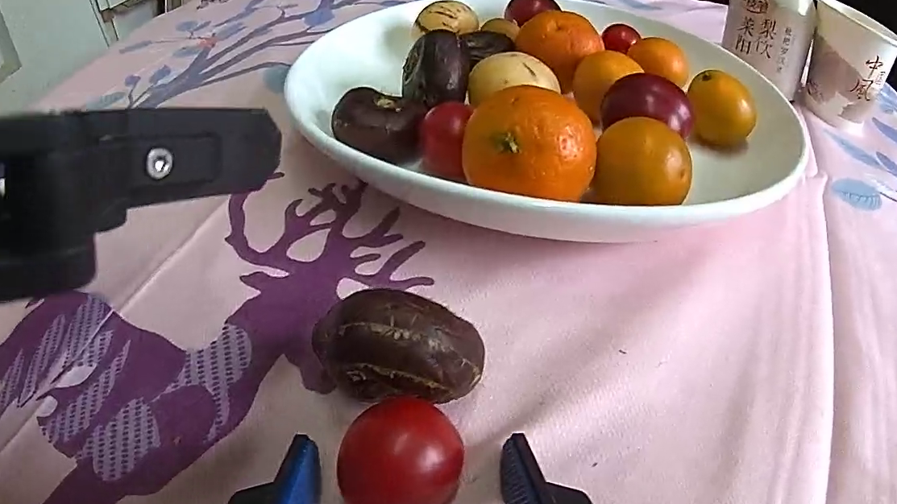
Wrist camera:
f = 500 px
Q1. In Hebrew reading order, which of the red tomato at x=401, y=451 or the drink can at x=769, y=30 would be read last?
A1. The red tomato.

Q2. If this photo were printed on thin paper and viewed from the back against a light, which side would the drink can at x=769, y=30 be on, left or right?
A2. Left.

